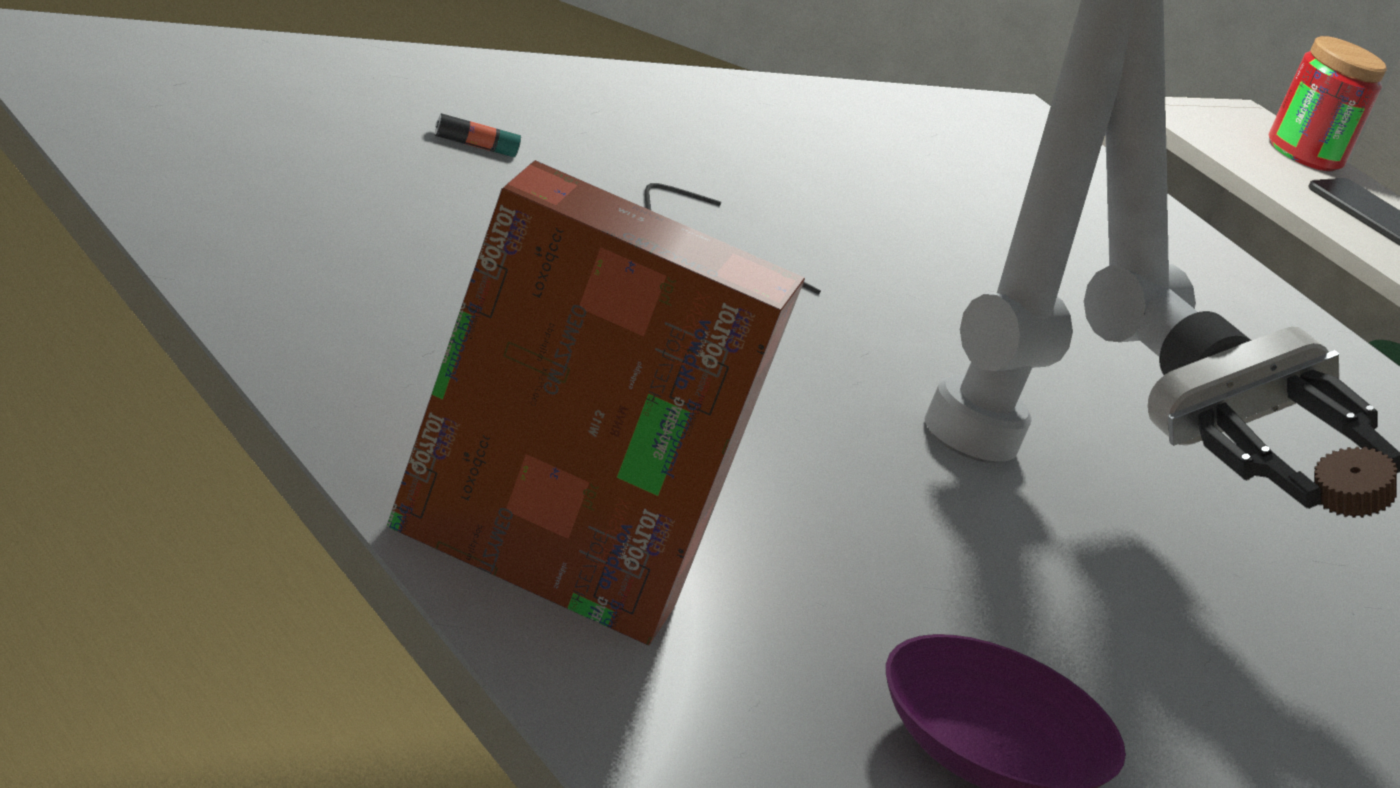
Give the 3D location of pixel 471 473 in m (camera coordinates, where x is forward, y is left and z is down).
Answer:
(1.662, 0.131, 0.046)

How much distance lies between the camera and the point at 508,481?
1657 millimetres

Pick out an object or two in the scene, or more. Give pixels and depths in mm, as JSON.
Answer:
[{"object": "battery", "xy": [477, 135], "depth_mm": 2239}, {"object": "gear", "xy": [1356, 482], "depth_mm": 1836}]

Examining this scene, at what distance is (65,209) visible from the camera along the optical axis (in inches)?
76.84

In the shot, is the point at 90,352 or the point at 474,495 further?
the point at 90,352

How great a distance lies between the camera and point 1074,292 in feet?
7.933

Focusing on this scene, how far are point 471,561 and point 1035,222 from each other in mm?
530

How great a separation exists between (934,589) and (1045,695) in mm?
145

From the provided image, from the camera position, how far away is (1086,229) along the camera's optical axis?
2.568 m

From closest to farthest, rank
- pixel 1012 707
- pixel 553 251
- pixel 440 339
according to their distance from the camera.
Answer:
1. pixel 553 251
2. pixel 1012 707
3. pixel 440 339

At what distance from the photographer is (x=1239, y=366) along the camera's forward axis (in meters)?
1.937

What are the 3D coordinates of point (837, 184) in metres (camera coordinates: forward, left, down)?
(2.453, -0.116, -0.177)

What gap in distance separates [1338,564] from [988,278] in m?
0.416

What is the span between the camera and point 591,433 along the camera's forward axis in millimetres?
1633

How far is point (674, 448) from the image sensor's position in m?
1.623

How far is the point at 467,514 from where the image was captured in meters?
1.671

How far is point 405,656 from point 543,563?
1.278 metres
